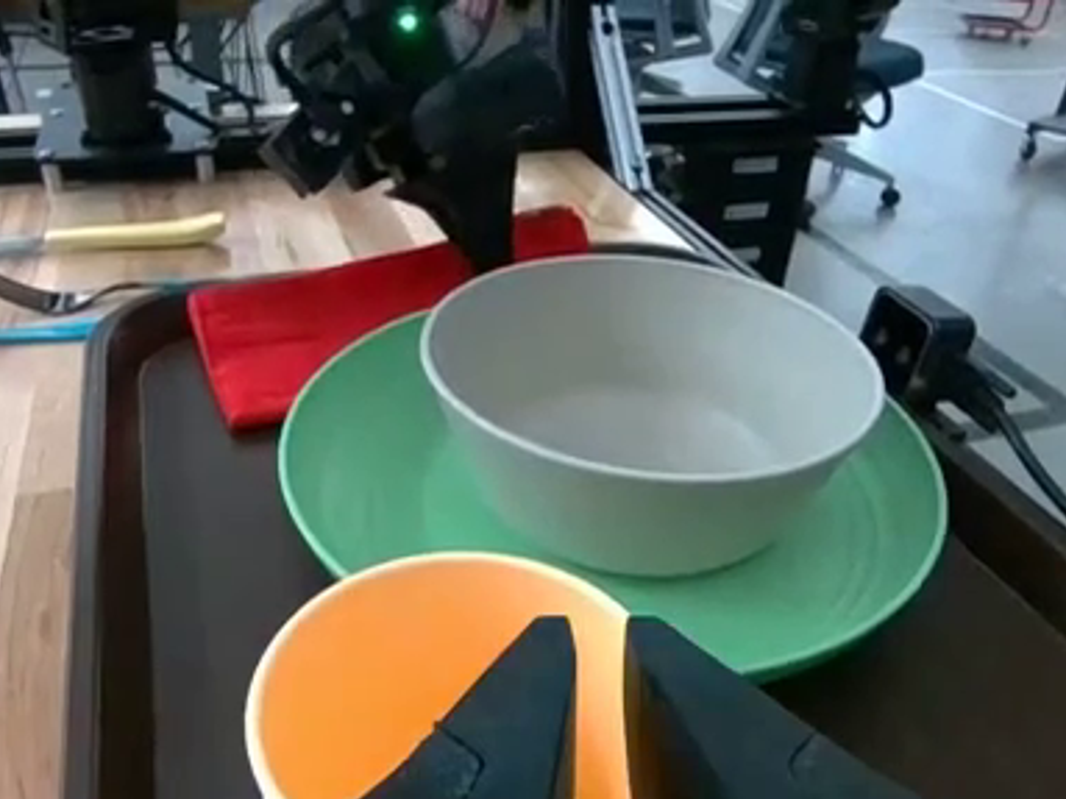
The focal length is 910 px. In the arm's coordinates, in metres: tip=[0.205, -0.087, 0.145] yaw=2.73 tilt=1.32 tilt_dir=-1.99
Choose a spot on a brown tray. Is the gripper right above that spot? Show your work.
Brown tray: pixel (1025, 697)
Where the gripper would land: below the image
Error right in the image: about 0.168 m
Error up in the image: about 0.140 m
Image right, in the arm's axes = (cos(yaw), sin(yaw)) = (cos(2.73), sin(2.73)) = (-0.916, 0.400)
Image up, in the arm's axes = (-sin(yaw), cos(yaw)) = (-0.400, -0.916)
Move = error right * image right + error up * image up = 0.168 * (-0.916, 0.400) + 0.140 * (-0.400, -0.916) = (-0.210, -0.061) m
Goal = tip + move = (0.205, -0.087) + (-0.210, -0.061) = (-0.005, -0.148) m
Distance to move = sqrt((-0.210)^2 + (-0.061)^2) = 0.219 m
Lined up (within 0.02 m)? 0.219 >= 0.02, so no
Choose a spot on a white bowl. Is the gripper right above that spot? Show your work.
White bowl: pixel (661, 393)
Where the gripper would land: below the image
Error right in the image: about 0.056 m
Error up in the image: about 0.299 m
Image right, in the arm's axes = (cos(yaw), sin(yaw)) = (cos(2.73), sin(2.73)) = (-0.916, 0.400)
Image up, in the arm's axes = (-sin(yaw), cos(yaw)) = (-0.400, -0.916)
Move = error right * image right + error up * image up = 0.056 * (-0.916, 0.400) + 0.299 * (-0.400, -0.916) = (-0.171, -0.251) m
Goal = tip + move = (0.205, -0.087) + (-0.171, -0.251) = (0.034, -0.338) m
Distance to move = sqrt((-0.171)^2 + (-0.251)^2) = 0.304 m
Lined up (within 0.02 m)? 0.304 >= 0.02, so no
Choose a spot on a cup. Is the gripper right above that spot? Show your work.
Cup: pixel (388, 644)
Where the gripper would land: below the image
Error right in the image: about -0.041 m
Error up in the image: about 0.080 m
Image right, in the arm's axes = (cos(yaw), sin(yaw)) = (cos(2.73), sin(2.73)) = (-0.916, 0.400)
Image up, in the arm's axes = (-sin(yaw), cos(yaw)) = (-0.400, -0.916)
Move = error right * image right + error up * image up = -0.041 * (-0.916, 0.400) + 0.080 * (-0.400, -0.916) = (0.006, -0.090) m
Goal = tip + move = (0.205, -0.087) + (0.006, -0.090) = (0.211, -0.177) m
Distance to move = sqrt(0.006^2 + (-0.090)^2) = 0.090 m
Lined up (within 0.02 m)? 0.090 >= 0.02, so no
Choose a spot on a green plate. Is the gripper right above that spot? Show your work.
Green plate: pixel (374, 477)
Where the gripper would land: below the image
Error right in the image: about -0.068 m
Error up in the image: about 0.234 m
Image right, in the arm's axes = (cos(yaw), sin(yaw)) = (cos(2.73), sin(2.73)) = (-0.916, 0.400)
Image up, in the arm's axes = (-sin(yaw), cos(yaw)) = (-0.400, -0.916)
Move = error right * image right + error up * image up = -0.068 * (-0.916, 0.400) + 0.234 * (-0.400, -0.916) = (-0.031, -0.242) m
Goal = tip + move = (0.205, -0.087) + (-0.031, -0.242) = (0.174, -0.329) m
Distance to move = sqrt((-0.031)^2 + (-0.242)^2) = 0.244 m
Lined up (within 0.02 m)? 0.244 >= 0.02, so no
